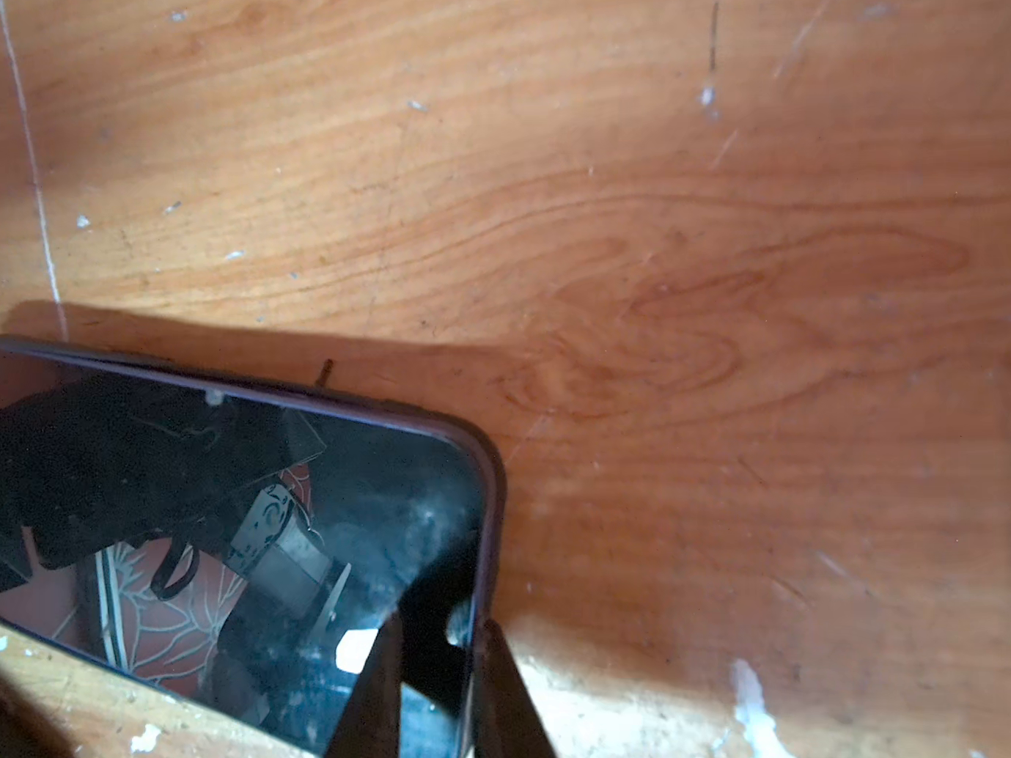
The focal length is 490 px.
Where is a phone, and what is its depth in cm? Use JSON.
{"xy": [201, 530], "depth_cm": 11.4}
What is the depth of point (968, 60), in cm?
8.2
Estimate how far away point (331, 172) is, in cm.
11.4
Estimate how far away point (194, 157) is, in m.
0.124
